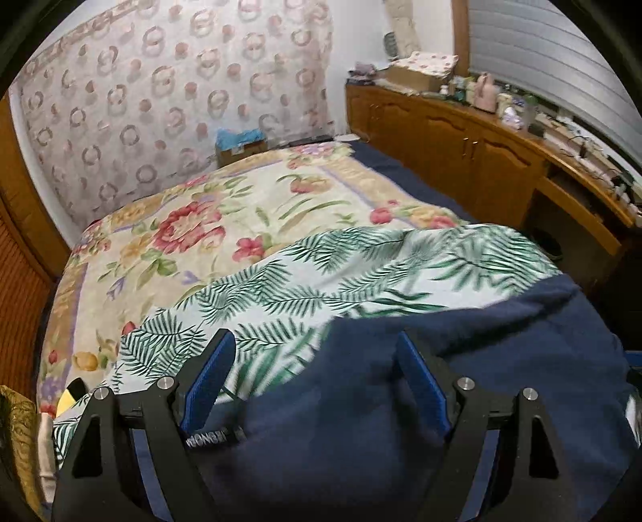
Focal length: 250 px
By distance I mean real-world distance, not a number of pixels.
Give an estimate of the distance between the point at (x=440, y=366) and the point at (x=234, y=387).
11cm
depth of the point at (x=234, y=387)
13cm
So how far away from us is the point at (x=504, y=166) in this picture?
77cm
